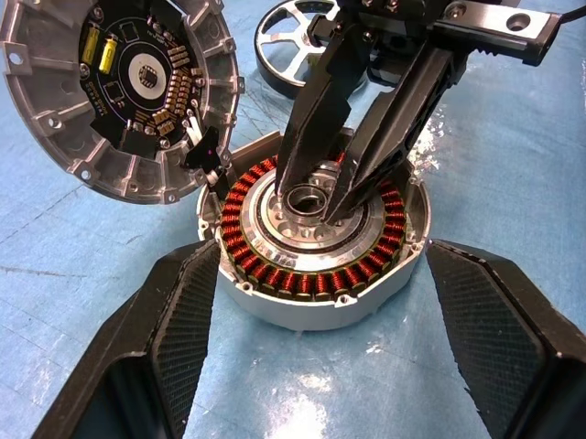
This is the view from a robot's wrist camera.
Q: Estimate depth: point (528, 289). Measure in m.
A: 0.071
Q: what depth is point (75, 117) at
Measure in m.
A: 0.106
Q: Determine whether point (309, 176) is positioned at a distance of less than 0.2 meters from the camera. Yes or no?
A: Yes.
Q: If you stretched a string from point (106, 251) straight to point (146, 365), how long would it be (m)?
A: 0.133
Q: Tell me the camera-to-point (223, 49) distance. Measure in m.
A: 0.150
